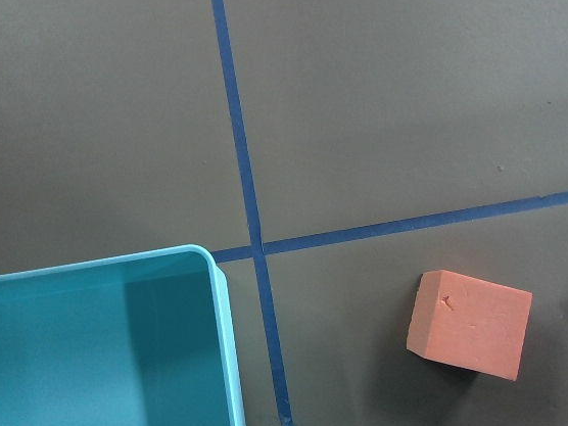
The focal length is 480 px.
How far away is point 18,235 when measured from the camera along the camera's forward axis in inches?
15.39

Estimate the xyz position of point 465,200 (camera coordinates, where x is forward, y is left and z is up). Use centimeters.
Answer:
(38.7, -14.9, 1.0)

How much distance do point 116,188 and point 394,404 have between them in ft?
0.924

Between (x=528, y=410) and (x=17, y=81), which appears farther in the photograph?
(x=17, y=81)

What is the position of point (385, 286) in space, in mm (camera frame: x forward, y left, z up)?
(378, -81, -59)

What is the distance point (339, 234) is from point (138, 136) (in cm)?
18.6

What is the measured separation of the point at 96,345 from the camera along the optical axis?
14.72 inches

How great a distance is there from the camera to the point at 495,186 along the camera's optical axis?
388 mm

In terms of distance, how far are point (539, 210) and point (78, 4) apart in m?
0.429

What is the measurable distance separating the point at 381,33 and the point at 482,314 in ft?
0.812

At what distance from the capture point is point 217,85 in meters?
0.407

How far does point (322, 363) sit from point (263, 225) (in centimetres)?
11.9

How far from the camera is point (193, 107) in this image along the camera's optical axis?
404mm

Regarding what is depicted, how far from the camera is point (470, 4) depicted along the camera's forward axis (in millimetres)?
413

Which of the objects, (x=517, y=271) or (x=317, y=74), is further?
(x=317, y=74)

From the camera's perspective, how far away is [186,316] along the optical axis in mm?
375

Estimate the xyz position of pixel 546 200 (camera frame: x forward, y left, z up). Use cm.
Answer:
(38.5, -21.5, 1.0)

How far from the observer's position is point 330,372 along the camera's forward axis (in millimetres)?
368

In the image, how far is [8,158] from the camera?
40.1cm

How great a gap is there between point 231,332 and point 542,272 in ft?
0.828

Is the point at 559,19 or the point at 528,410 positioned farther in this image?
the point at 559,19
